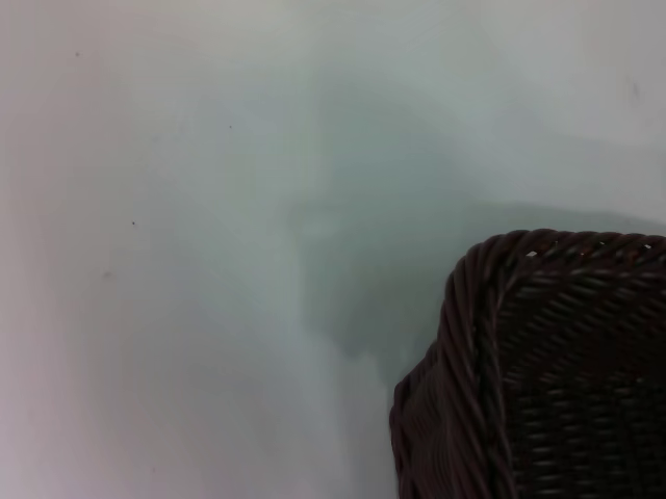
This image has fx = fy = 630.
How far is the basket at (552, 364) from where the picture was taken?

It's roughly 11.5 inches from the lens.

Find the distance between the point at (476, 180) and the camera.

Looks like 13.6 inches.

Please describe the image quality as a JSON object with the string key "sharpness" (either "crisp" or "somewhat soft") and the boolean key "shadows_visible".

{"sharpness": "somewhat soft", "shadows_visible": true}

In terms of depth, which comes first from the camera: the point at (165, 449) or the point at (261, 282)?

The point at (165, 449) sits closer.

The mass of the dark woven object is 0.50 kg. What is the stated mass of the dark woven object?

0.50 kg

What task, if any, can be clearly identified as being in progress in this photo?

No clear task is evident.

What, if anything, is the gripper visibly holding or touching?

Nothing visible; no gripper is in view.

